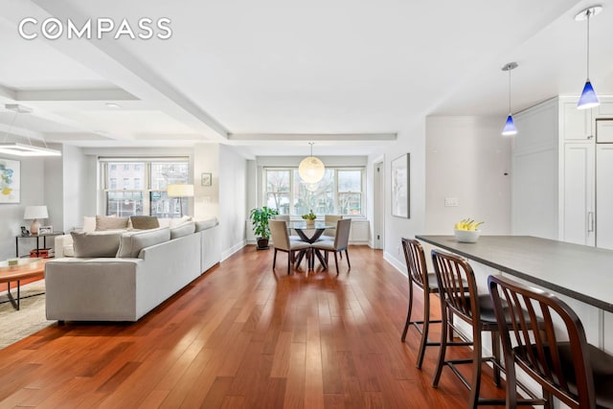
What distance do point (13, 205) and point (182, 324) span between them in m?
5.23

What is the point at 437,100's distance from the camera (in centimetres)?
355

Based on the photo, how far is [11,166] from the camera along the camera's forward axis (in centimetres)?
557

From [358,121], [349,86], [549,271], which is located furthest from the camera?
[358,121]

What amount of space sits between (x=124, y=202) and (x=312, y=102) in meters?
5.59

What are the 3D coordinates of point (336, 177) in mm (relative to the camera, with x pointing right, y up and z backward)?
(805, 716, -7953)

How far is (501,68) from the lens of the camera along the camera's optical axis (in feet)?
8.68

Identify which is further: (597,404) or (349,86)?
(349,86)

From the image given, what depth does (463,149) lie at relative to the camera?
13.2 ft

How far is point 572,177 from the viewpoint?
3.28 m

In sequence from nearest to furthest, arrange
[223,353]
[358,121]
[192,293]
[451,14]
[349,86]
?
[451,14] < [223,353] < [349,86] < [192,293] < [358,121]

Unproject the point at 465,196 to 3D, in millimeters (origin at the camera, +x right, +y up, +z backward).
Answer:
(2158, 104, -4031)

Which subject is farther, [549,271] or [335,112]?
[335,112]

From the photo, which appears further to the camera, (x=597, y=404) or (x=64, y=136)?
(x=64, y=136)

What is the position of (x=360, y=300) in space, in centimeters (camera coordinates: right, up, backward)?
(64, -114, -354)

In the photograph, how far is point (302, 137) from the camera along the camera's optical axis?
5355mm

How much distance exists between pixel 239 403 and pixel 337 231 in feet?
11.0

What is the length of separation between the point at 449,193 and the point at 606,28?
227cm

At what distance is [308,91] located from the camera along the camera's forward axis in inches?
130

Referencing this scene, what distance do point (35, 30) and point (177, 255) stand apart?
2.52 meters

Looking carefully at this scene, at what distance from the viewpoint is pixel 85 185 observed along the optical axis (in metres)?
6.85

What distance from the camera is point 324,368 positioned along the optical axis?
6.93 feet

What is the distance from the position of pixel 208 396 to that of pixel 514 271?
6.08 ft
